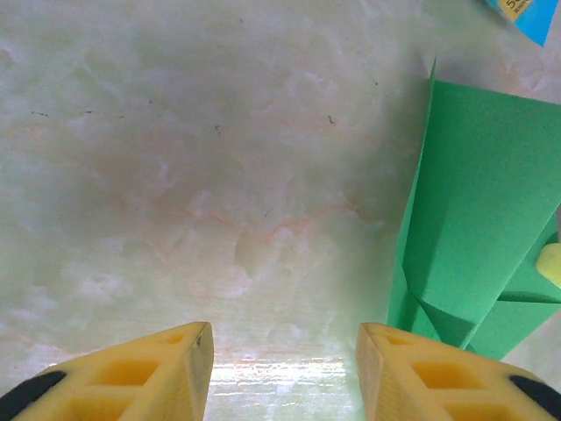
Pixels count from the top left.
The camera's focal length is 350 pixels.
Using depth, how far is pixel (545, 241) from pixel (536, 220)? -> about 6 centimetres
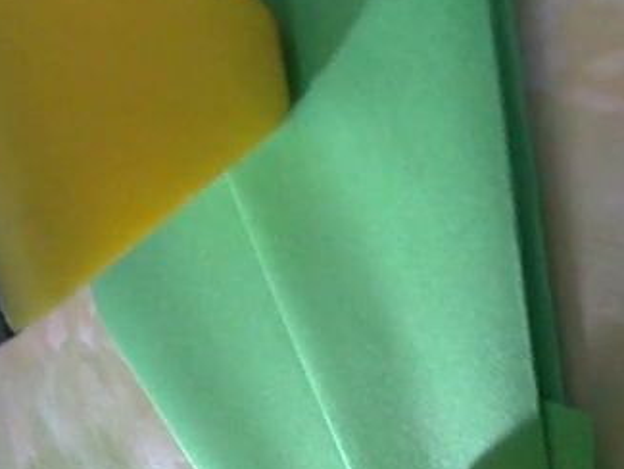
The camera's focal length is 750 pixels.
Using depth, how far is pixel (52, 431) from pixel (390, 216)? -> about 13 centimetres
